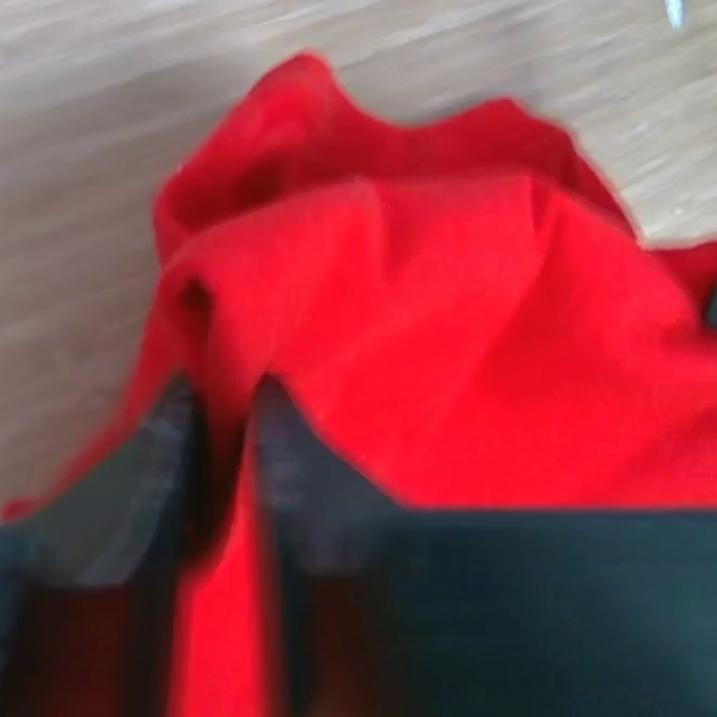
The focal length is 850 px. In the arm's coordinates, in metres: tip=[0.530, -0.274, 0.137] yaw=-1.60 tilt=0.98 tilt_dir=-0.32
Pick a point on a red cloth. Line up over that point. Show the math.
Red cloth: at (447, 287)
Where the gripper would land: (70, 351)
Offset right in the picture ≈ 0.066 m
Offset up in the picture ≈ 0.018 m
Picture right, in the arm's axes = (cos(yaw), sin(yaw)) = (cos(-1.60), sin(-1.60)) = (-0.029, -1.000)
Picture up, in the arm's axes = (-sin(yaw), cos(yaw)) = (1.000, -0.029)
Move = offset right × picture right + offset up × picture up = 0.066 × (-0.029, -1.000) + 0.018 × (1.000, -0.029) = (0.016, -0.067) m
New position = tip + move = (0.530, -0.274) + (0.016, -0.067) = (0.546, -0.341) m
Length of the move = √(0.016² + (-0.067)²) = 0.069 m
Lined up before moving (within 0.02 m)? 0.069 ≥ 0.02, so no
